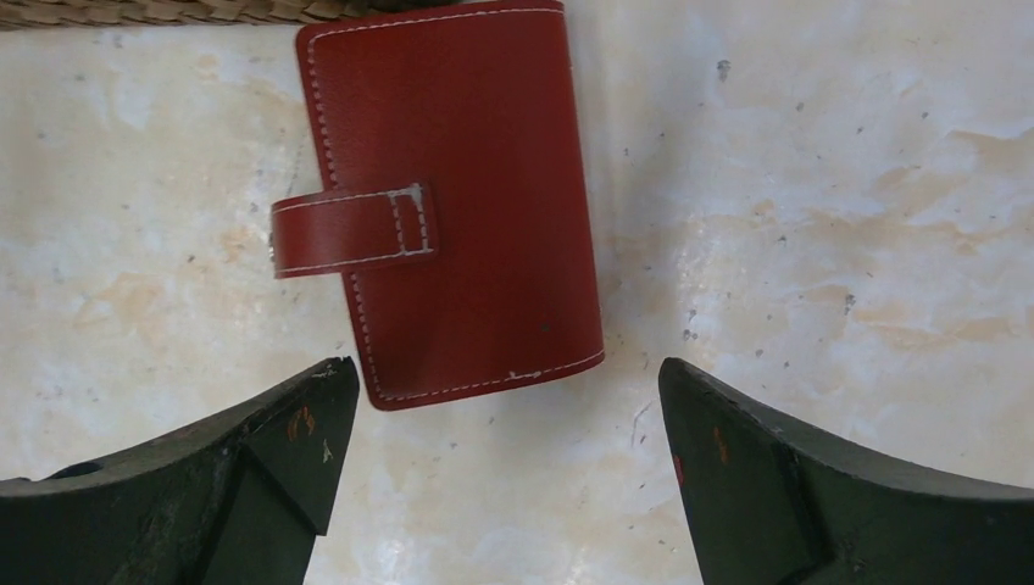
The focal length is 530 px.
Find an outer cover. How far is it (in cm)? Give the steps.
Pixel: (446, 219)
Endpoints: (274, 225), (584, 188)
Apparent size = √((584 - 274)² + (225 - 188)²) = 312 px
True size ≈ 8.6 cm
Distance = focal length · true size / apparent size = 530 · 8.6 / 312 = 14.6 cm
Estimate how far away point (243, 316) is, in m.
0.190
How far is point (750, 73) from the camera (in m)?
0.156
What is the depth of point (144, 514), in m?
0.064
